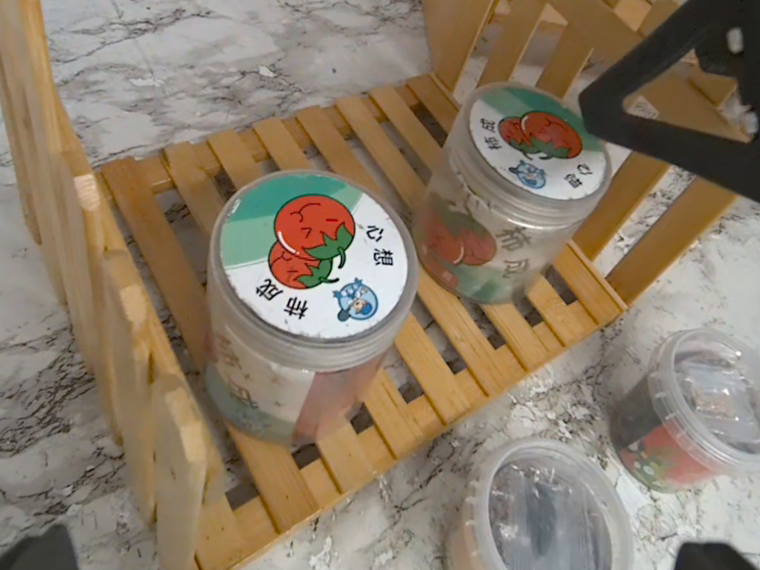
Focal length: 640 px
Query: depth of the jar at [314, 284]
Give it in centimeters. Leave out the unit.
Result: 24.2
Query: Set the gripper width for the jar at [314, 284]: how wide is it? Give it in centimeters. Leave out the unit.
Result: 7.5
